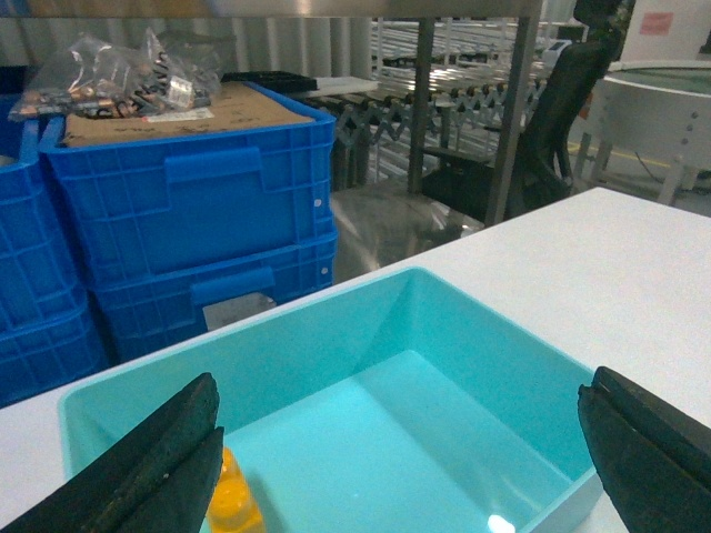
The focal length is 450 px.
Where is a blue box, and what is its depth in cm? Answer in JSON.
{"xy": [161, 205], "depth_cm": 50.5}
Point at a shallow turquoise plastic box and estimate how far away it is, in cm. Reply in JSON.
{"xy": [389, 405], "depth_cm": 41.8}
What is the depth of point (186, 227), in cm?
52.9
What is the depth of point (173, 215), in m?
0.517
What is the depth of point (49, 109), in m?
0.580
